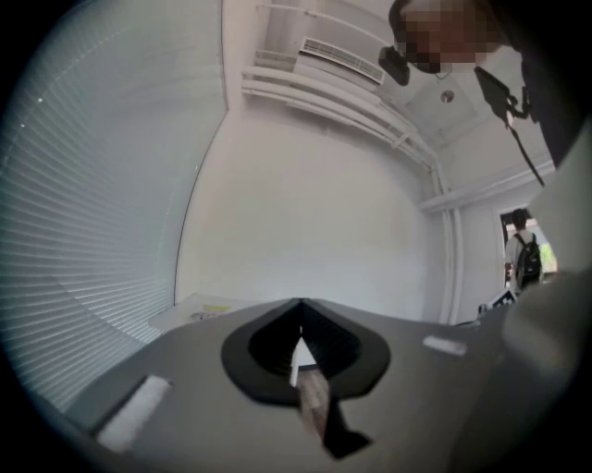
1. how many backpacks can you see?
Just one
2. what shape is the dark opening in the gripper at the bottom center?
It's roughly a teardrop, pointed at the top and rounded at the sides.
3. Does point <426, 196> fall at a range of less than 11 feet from the camera? Yes or no?
Yes
4. From where this photo was taken, how far away is point <377, 221>, in feet? A rough figure will do.
5 feet
5. Please determine how far apart point <320, 127> and the spot at pixel <199, 307> are. (Unit: feet) A rough figure will do.
7 feet
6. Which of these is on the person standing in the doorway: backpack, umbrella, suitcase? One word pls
backpack
